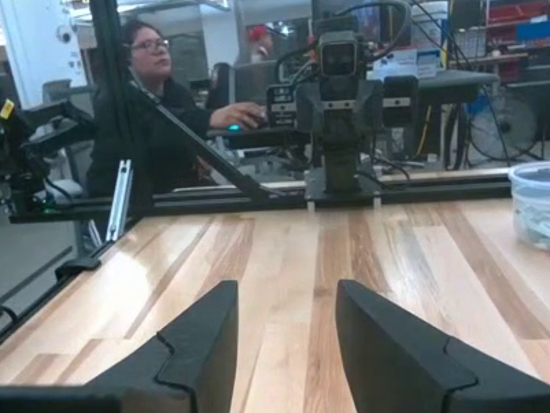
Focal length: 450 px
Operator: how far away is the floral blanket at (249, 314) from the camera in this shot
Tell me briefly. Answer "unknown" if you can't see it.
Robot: unknown
Operator: the spot at pixel (434, 349) or the spot at pixel (493, 213) nearer to camera
Tell me briefly.
Robot: That would be the spot at pixel (434, 349).
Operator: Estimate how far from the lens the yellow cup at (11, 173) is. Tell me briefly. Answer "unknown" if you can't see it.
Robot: unknown
